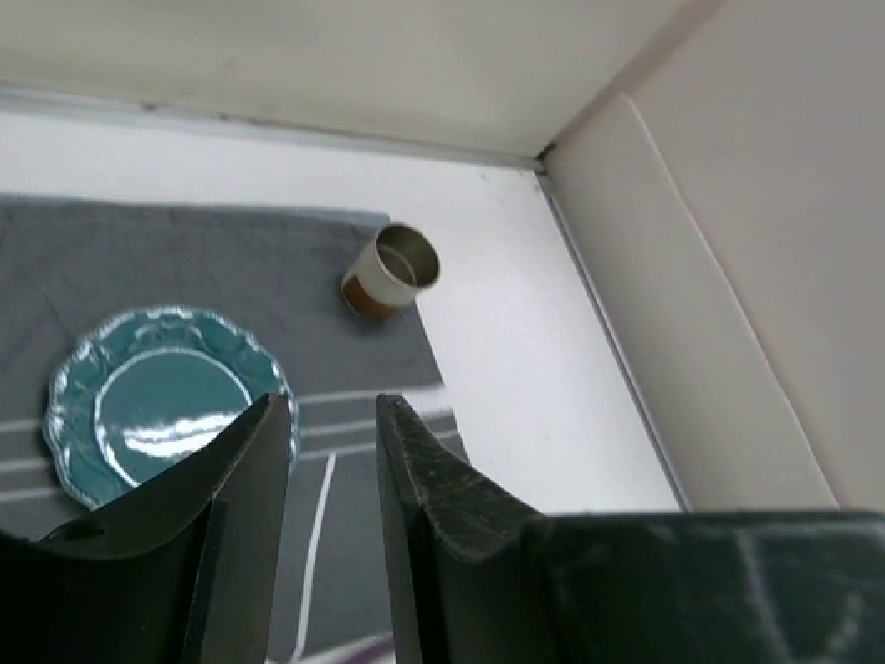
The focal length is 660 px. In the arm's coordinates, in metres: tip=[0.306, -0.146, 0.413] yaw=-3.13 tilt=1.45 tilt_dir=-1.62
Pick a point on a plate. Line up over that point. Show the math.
Plate: at (168, 405)
Where the gripper would land: (79, 622)
Error right in the picture ~ 0.035 m
Error up in the picture ~ 0.170 m
Picture right, in the arm's axes = (cos(yaw), sin(yaw)) = (cos(-3.13), sin(-3.13)) = (-1.000, -0.012)
Picture up, in the arm's axes = (-sin(yaw), cos(yaw)) = (0.012, -1.000)
Move = error right * picture right + error up * picture up = 0.035 * (-1.000, -0.012) + 0.170 * (0.012, -1.000) = (-0.033, -0.170) m
Goal = tip + move = (0.306, -0.146) + (-0.033, -0.170) = (0.273, -0.316) m
Length of the move = sqrt((-0.033)**2 + (-0.170)**2) = 0.173 m
Lined up before the move (within 0.02 m)? 0.173 >= 0.02, so no
